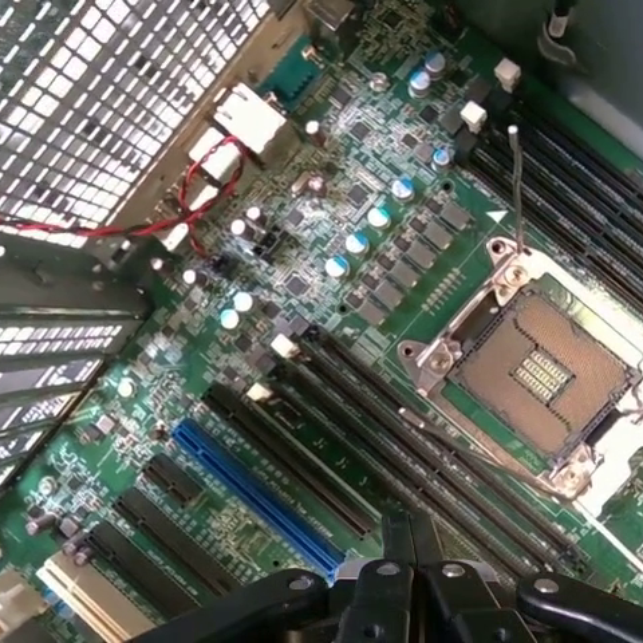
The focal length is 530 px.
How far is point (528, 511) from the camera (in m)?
0.21
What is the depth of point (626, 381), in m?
0.21
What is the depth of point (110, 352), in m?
0.23
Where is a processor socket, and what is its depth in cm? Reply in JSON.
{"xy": [547, 377], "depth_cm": 21.6}
